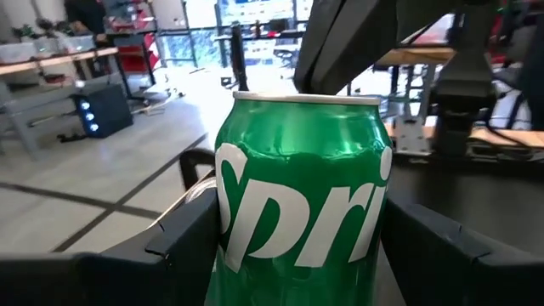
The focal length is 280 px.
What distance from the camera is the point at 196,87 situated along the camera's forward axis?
4171 mm

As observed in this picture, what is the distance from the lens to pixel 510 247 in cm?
6.3

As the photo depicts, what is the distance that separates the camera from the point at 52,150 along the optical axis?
271.4 centimetres

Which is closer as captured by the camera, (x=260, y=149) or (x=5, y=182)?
(x=260, y=149)

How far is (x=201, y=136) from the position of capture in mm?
2767

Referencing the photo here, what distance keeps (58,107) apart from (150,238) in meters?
3.705

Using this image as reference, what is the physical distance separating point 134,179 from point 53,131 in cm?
167.4

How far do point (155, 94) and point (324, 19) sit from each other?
425.1 centimetres

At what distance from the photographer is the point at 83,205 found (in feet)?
6.090

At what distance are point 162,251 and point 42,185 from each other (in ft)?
8.974

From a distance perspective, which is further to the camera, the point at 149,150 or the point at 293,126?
the point at 149,150

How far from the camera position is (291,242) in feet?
0.262

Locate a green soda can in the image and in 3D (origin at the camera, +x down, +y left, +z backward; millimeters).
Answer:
(302, 195), at (11, -8, -77)

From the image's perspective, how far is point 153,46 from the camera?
391.7 cm

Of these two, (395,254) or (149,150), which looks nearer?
(395,254)

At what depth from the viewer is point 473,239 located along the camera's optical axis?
0.218 ft

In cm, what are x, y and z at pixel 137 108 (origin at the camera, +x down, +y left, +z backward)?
(-61.2, 178.7, -356.5)

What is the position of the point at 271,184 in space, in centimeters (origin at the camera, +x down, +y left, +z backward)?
(0.8, 0.1, -7.7)
